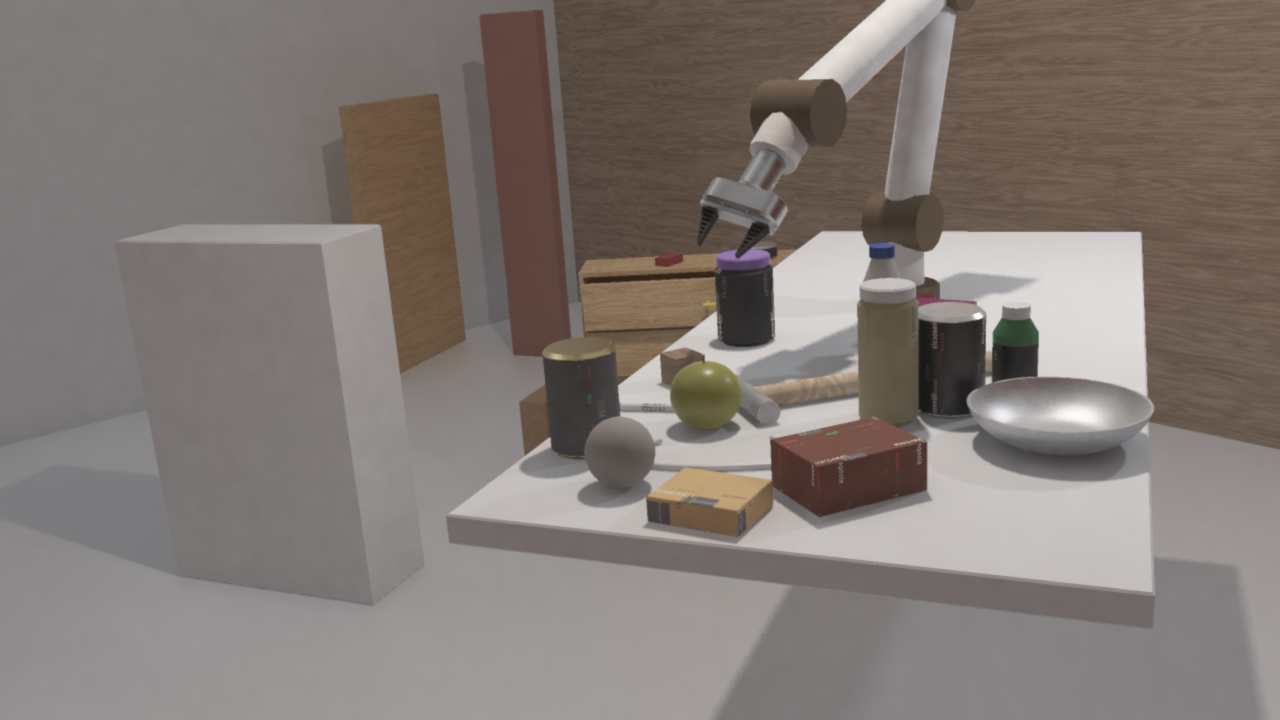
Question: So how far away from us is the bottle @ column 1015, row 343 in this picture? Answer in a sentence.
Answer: It's about 123.7 centimetres away.

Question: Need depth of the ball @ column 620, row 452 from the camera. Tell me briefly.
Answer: Maybe 104.9 centimetres.

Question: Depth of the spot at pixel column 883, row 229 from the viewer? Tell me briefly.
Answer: About 163.1 centimetres.

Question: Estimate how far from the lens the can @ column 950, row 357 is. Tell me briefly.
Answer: Estimated at 118.5 centimetres.

